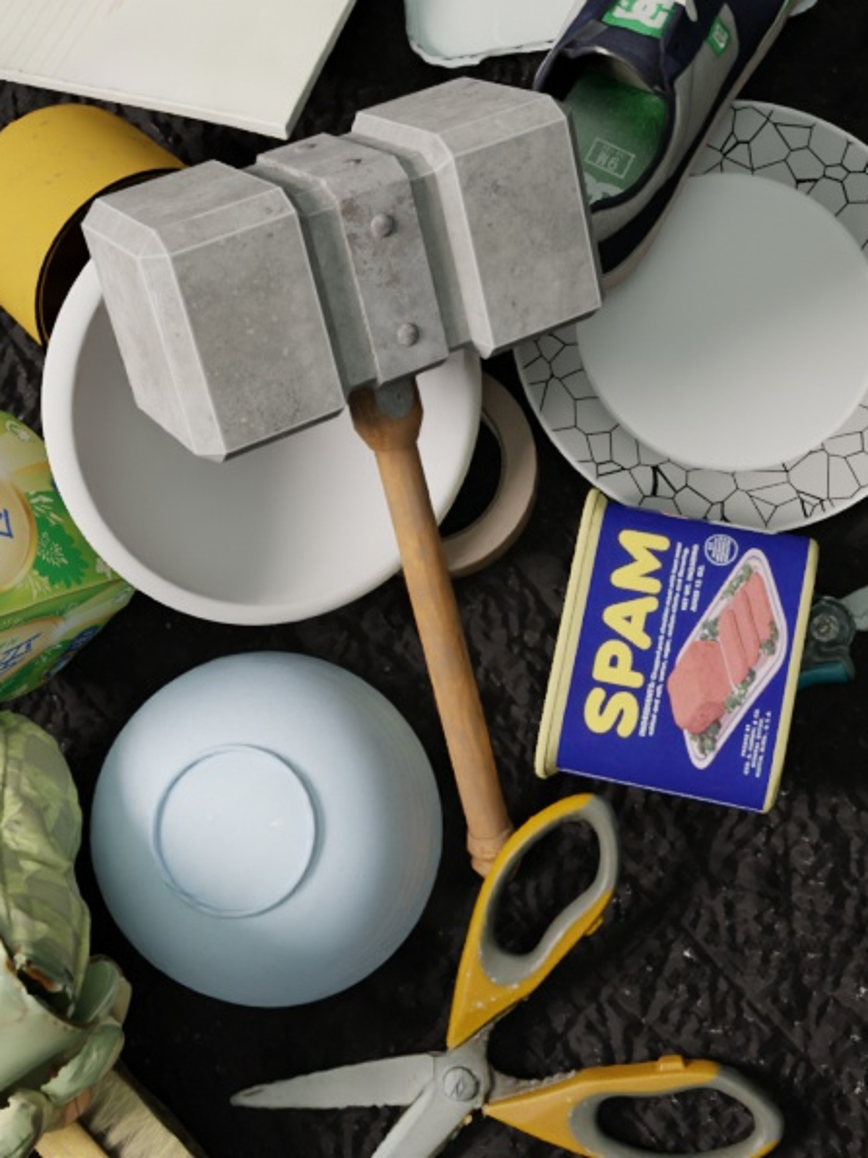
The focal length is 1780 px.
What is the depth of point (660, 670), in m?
0.683
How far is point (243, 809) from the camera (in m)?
0.690
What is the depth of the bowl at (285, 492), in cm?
71.1
